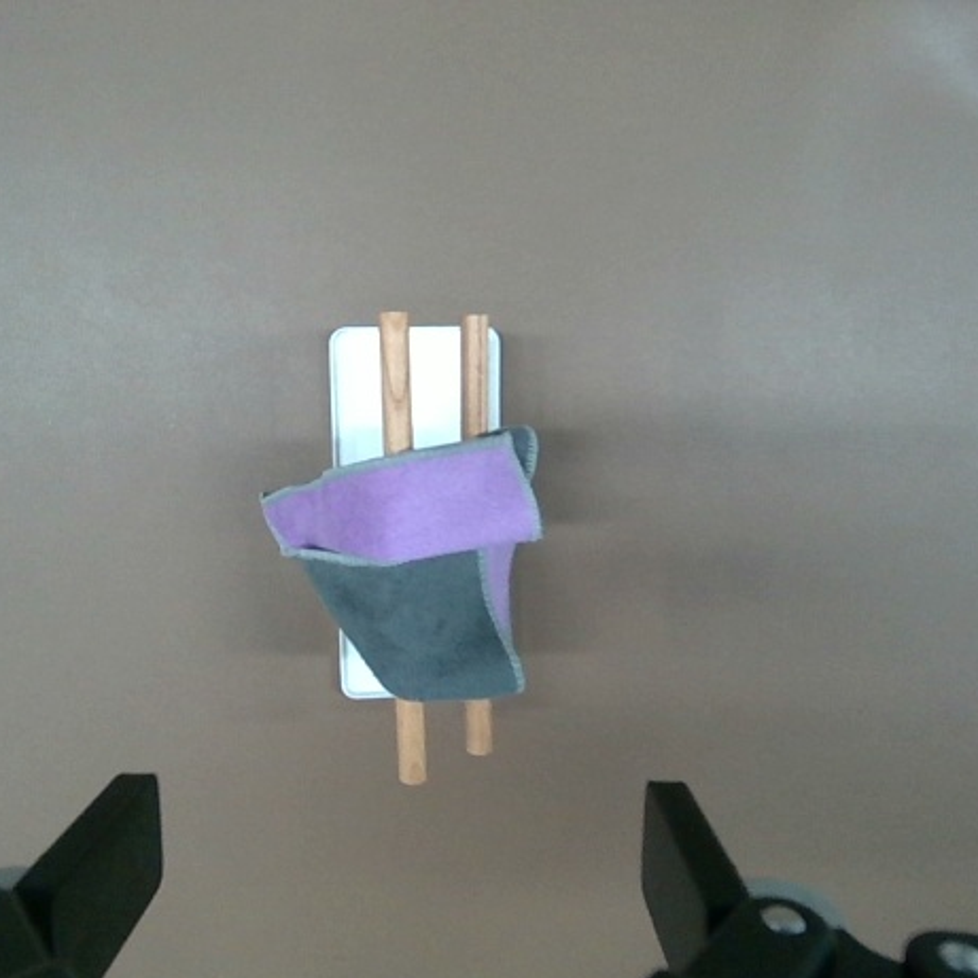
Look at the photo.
Does the robot need to move its hand up or down, as its camera sees things, to point at the towel @ [408, 575]?
A) down
B) up
B) up
How far must the jaws travel forward to reach the level of the towel @ [408, 575]?
A) 61 mm
B) 152 mm
C) 96 mm
D) 242 mm
D) 242 mm
